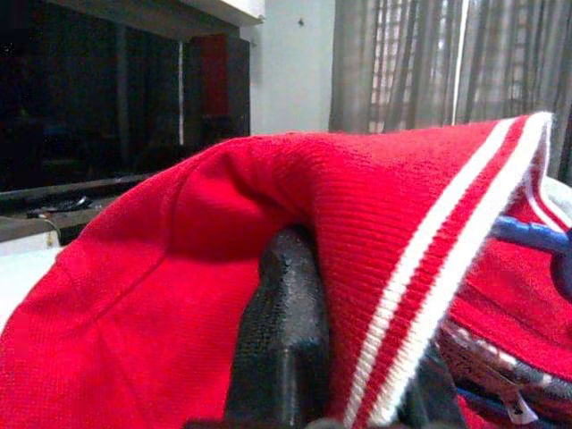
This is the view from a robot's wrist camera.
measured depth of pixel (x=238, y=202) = 9.6 cm.
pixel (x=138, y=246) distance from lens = 11.6 cm.
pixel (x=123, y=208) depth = 11.5 cm.
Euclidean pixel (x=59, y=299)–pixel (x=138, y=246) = 3.0 cm.
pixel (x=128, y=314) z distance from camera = 11.1 cm.
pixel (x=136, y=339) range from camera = 10.9 cm.
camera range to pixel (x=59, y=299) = 11.4 cm.
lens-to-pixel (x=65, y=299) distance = 11.4 cm.
